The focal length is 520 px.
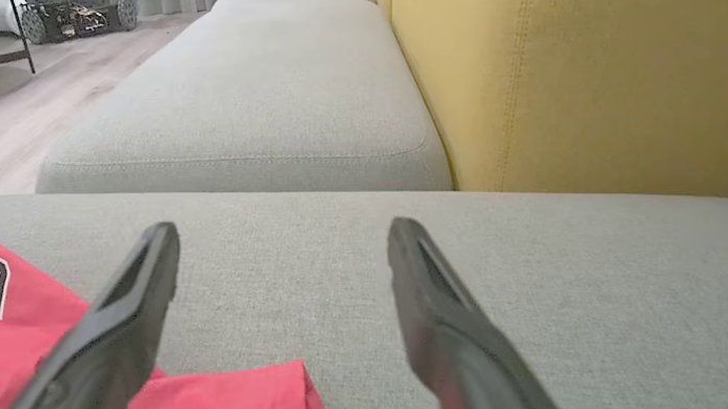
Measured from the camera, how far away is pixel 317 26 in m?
1.129

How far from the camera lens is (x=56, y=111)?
1798 millimetres

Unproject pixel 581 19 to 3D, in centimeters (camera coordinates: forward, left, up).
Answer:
(52.4, -20.3, 17.5)

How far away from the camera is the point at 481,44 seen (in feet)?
1.979

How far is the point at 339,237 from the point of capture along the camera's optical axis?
1.323 ft

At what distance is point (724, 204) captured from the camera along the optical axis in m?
0.502

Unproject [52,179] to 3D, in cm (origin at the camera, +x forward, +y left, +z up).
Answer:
(63.7, 41.6, 3.3)

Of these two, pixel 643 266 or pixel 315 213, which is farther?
pixel 315 213

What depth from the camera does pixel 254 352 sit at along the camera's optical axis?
0.950ft

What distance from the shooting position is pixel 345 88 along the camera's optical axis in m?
0.781

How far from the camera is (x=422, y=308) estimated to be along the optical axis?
88mm

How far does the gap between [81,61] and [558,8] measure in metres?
2.592

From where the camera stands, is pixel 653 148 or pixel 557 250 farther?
pixel 653 148

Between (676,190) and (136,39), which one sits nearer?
(676,190)

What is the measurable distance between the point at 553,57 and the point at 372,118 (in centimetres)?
24.2

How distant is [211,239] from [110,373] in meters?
0.334

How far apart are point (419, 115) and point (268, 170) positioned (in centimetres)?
23.8

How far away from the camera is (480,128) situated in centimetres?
63.6

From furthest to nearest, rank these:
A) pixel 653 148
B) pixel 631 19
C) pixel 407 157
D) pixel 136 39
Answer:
1. pixel 136 39
2. pixel 407 157
3. pixel 653 148
4. pixel 631 19

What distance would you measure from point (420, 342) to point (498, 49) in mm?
538

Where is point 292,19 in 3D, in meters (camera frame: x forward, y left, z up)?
(1.217, 0.169, 0.441)

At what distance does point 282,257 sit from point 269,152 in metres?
0.298

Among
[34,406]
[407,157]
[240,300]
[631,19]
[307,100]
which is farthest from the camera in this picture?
[307,100]
